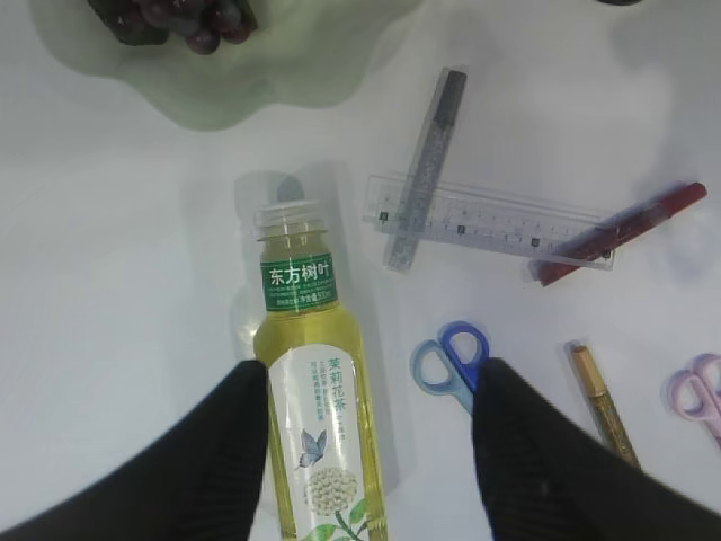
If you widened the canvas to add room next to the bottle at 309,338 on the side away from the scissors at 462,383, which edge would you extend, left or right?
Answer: left
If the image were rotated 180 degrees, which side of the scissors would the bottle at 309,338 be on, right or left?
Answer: right
